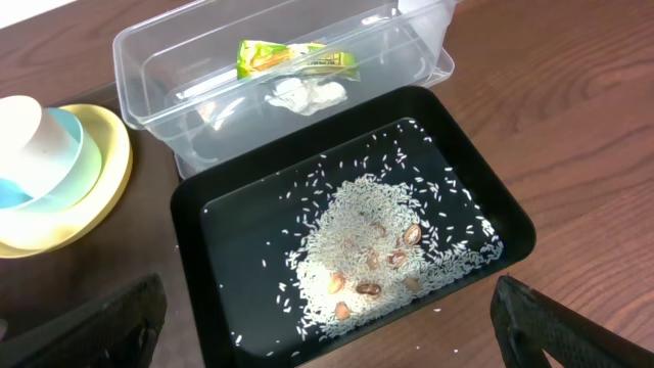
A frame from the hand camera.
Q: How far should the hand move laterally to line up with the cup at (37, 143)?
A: left 10.1 in
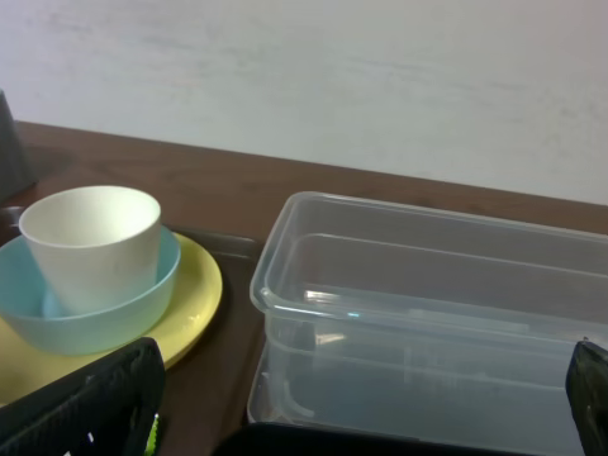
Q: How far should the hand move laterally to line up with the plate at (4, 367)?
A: left 8.6 in
